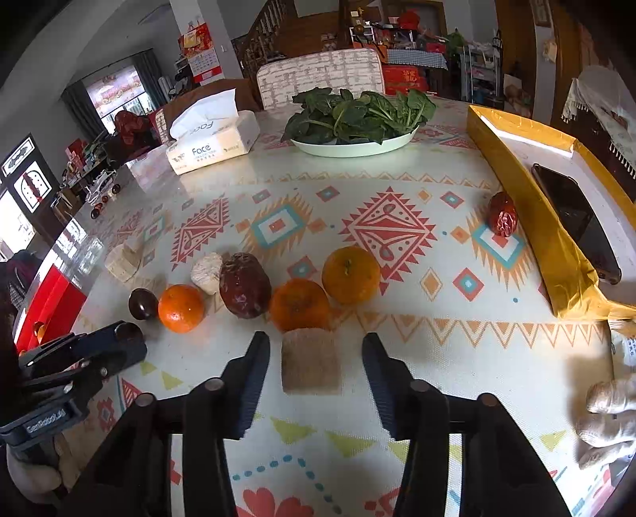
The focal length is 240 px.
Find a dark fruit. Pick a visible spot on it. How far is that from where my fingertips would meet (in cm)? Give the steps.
Where the fingertips would meet: pixel (316, 341), depth ~ 12.9 cm
Dark fruit: pixel (243, 280), depth ~ 13.8 cm
Ahead = object depth - fingertip depth = 13.8 - 12.9 = 0.9 cm
Right of the fingertips ~ -4.2 cm
Down from the fingertips ~ -3.3 cm
Straight-line distance = sqrt(ahead**2 + right**2 + down**2) = sqrt(0.9**2 + (-4.2)**2 + (-3.3)**2) = 5.4 cm
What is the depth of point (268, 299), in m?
0.14
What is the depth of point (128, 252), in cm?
20.7
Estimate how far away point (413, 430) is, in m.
0.06
